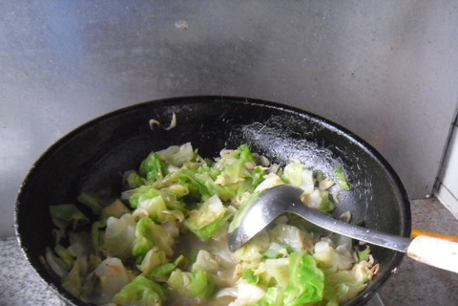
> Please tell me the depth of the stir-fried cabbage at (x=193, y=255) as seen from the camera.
62.7 centimetres from the camera.
